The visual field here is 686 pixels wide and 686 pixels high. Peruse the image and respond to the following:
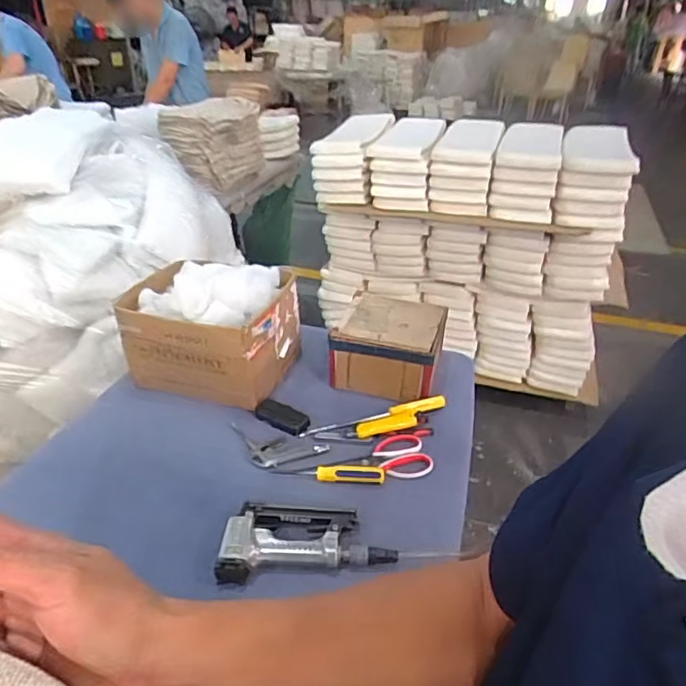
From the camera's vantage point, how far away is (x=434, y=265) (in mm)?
2097

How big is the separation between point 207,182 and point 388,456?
1.74 m

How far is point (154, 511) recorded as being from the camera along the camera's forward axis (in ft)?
2.84

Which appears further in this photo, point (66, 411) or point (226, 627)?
point (66, 411)

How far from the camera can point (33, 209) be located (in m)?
1.61

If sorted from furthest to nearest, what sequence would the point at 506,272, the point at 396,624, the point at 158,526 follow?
1. the point at 506,272
2. the point at 158,526
3. the point at 396,624

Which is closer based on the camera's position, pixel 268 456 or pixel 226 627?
pixel 226 627

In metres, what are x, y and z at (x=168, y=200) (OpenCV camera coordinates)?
(-0.573, -0.465, 1.788)

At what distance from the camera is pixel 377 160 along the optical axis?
1.89 m

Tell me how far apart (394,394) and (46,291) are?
3.510 feet

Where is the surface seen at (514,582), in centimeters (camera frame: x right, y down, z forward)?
(10.6, 14.8, 33.9)

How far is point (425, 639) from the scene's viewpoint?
343 millimetres

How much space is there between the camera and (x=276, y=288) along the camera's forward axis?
112.8 centimetres

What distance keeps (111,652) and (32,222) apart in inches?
63.71

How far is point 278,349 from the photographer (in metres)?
1.13

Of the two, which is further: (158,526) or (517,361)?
(517,361)

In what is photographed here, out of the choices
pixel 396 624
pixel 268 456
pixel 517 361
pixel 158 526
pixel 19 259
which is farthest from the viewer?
pixel 517 361

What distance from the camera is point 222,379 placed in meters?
1.06

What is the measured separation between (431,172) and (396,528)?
1.32 m

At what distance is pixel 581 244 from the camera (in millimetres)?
1753

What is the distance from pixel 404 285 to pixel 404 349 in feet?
3.89

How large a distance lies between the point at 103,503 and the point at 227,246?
1.37 m

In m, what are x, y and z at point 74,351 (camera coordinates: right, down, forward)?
(-0.803, 0.026, 1.637)
